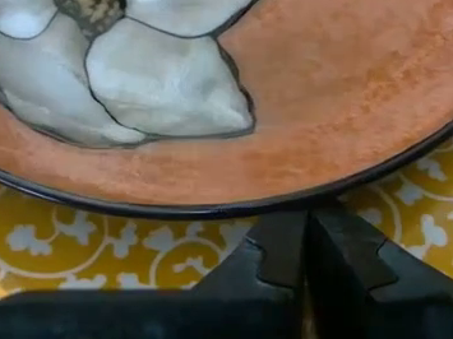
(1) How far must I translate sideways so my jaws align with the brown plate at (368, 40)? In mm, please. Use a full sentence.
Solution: Laterally, the brown plate lies away from the gripper tips by 19 millimeters right.
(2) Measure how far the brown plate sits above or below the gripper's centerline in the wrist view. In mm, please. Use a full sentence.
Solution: To bring the jaws onto the brown plate vertically in the wrist view, the gripper should travel 40 millimeters up.
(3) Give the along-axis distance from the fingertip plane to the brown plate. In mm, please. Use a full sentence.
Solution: The fingertips would come level with the brown plate after a forward move of 23 millimeters.
